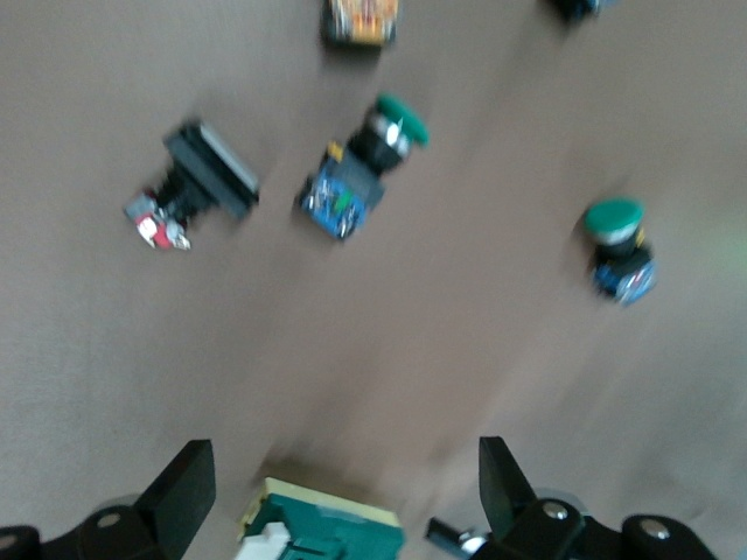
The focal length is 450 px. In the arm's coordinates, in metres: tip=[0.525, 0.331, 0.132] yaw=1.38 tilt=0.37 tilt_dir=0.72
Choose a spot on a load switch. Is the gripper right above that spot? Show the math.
Load switch: at (333, 531)
Where the gripper would land: (292, 308)
Offset right in the picture ≈ 0.012 m
Offset up in the picture ≈ -0.157 m
Picture right, in the arm's axes = (cos(yaw), sin(yaw)) = (cos(1.38), sin(1.38)) = (0.190, 0.982)
Picture up, in the arm's axes = (-sin(yaw), cos(yaw)) = (-0.982, 0.190)
Move = offset right * picture right + offset up * picture up = 0.012 * (0.190, 0.982) + (-0.157) * (-0.982, 0.190) = (0.156, -0.018) m
Target = tip + move = (0.525, 0.331) + (0.156, -0.018) = (0.681, 0.313) m
Distance to move = sqrt(0.156^2 + (-0.018)^2) = 0.157 m
Lined up (within 0.02 m)? 0.157 >= 0.02, so no
